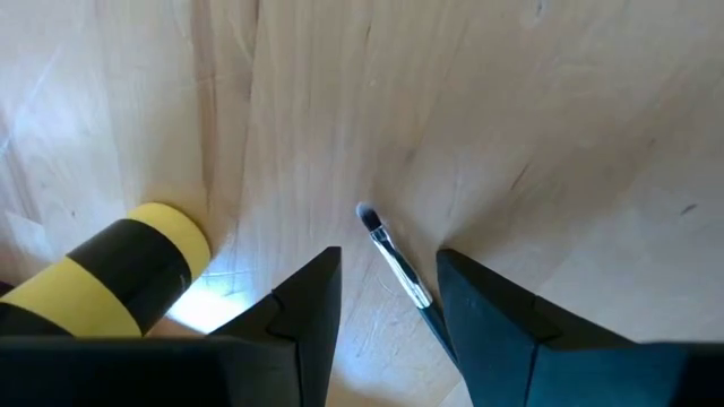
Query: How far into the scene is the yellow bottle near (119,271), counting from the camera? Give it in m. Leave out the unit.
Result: 0.108
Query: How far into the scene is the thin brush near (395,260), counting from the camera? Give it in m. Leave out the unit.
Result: 0.110
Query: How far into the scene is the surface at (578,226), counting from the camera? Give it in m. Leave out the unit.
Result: 0.089
